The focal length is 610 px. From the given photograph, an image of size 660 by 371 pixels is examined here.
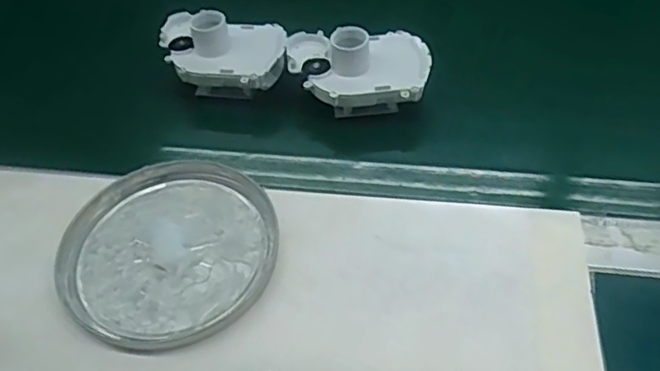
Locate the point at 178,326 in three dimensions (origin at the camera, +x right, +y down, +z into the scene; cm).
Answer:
(-8.5, 7.9, 34.3)

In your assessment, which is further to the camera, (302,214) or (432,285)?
(302,214)

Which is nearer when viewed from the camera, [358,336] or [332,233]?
[358,336]

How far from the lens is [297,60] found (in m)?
0.446

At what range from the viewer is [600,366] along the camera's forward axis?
312 mm

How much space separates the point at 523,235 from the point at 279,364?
0.162 m

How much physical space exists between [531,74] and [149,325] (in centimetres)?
79.2

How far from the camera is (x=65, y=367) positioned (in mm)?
321

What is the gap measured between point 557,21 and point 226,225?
2.427 ft

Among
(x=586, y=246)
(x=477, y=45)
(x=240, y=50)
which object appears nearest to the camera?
(x=586, y=246)

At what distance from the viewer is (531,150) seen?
3.286ft

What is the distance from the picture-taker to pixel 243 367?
0.323 meters

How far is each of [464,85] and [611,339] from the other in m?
0.685

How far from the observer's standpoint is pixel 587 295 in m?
0.337

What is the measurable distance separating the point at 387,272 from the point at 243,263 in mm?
87

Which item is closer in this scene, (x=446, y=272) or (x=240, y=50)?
(x=446, y=272)

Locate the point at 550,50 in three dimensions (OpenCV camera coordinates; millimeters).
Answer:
(343, -210, 951)

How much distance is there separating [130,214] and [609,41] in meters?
0.813

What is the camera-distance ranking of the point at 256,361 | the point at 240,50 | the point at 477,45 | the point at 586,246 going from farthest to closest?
1. the point at 477,45
2. the point at 240,50
3. the point at 586,246
4. the point at 256,361

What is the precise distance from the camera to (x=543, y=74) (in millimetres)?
965

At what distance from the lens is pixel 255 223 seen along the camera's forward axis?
0.386 metres

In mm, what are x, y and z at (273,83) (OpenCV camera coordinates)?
(-43, -78, 462)

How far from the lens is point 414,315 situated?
335 millimetres
